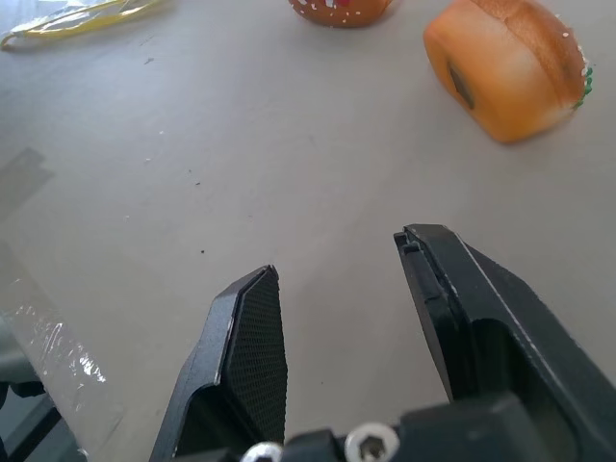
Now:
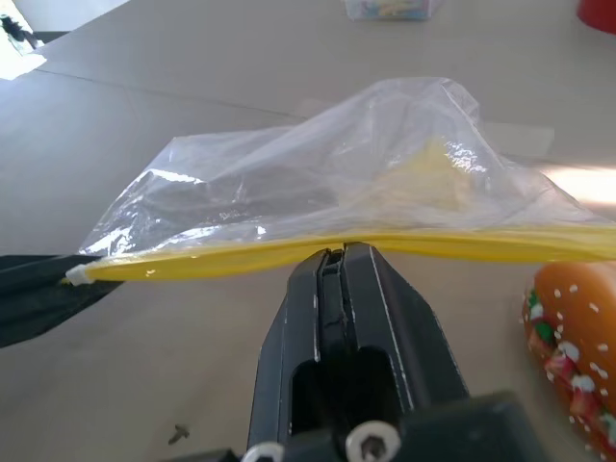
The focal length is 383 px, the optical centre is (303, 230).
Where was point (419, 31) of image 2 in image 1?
out of view
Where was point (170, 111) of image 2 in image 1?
out of view
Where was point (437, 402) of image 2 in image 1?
on the gripper
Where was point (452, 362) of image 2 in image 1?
on the gripper
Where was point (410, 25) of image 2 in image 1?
out of view
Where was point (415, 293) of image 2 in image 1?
on the gripper
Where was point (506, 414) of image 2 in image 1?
on the gripper
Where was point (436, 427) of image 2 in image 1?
on the gripper
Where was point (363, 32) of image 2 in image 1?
out of view
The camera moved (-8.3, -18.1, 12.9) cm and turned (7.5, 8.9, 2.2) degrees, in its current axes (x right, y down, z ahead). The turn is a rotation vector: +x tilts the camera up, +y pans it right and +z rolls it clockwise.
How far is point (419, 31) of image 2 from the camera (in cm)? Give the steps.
Same point in image 1: out of view, so can't triangulate
Depth by eye ≈ 40.7 cm
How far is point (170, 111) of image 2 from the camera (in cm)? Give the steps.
Same point in image 1: out of view, so can't triangulate
Depth by eye ≈ 31.3 cm
